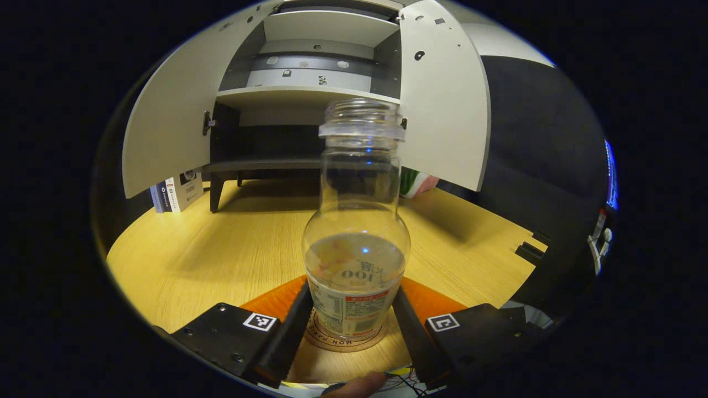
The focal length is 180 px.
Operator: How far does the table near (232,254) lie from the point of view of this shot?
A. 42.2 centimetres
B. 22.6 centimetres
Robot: B. 22.6 centimetres
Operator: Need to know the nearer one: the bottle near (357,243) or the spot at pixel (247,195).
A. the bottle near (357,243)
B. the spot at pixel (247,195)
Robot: A. the bottle near (357,243)
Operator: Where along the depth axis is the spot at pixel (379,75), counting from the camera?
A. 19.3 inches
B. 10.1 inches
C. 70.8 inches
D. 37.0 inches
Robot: A. 19.3 inches
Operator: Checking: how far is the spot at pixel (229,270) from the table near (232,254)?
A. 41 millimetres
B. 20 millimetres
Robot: A. 41 millimetres
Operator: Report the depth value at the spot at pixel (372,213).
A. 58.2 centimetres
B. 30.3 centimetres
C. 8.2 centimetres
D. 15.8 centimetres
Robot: C. 8.2 centimetres
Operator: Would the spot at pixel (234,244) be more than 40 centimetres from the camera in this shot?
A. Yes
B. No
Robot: B. No
